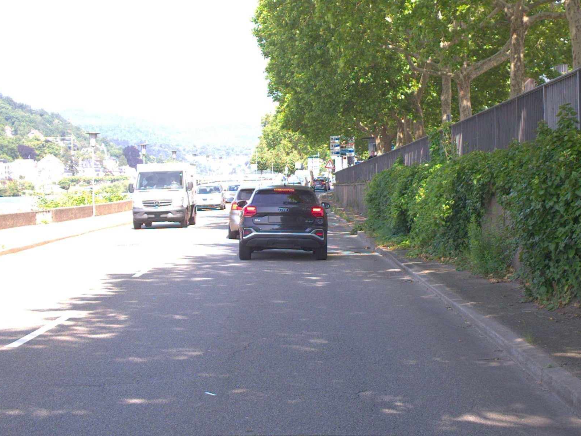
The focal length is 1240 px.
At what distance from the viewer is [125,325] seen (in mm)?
13422

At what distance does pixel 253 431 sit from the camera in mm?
7784

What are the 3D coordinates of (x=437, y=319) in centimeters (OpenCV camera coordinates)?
(166, 113, 1402)

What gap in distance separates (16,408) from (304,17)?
38.3 metres

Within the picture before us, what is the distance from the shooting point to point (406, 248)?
26.4 metres

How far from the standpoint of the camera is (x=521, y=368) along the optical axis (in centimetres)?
1048

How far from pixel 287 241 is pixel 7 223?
19685 mm

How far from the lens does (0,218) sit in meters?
41.3

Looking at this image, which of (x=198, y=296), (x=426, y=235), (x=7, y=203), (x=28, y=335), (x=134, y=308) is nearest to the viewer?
(x=28, y=335)

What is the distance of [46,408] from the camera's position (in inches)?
334

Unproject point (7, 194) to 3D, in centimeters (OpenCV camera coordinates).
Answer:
(-946, -77, 4160)

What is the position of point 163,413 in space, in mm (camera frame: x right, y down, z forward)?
(-845, 1292, 8308)

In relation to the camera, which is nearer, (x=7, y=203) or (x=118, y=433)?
(x=118, y=433)

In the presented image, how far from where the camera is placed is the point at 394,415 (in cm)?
848

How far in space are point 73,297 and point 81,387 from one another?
300 inches

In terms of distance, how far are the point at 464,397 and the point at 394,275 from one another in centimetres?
1195

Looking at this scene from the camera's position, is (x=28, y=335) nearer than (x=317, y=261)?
Yes

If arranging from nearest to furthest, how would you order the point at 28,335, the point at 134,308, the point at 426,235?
the point at 28,335 → the point at 134,308 → the point at 426,235

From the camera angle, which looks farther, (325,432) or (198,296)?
(198,296)

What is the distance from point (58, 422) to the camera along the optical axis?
8.09 metres

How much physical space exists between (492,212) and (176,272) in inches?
232

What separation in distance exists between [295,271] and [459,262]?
2.87 meters

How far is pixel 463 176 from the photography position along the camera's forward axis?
20831mm
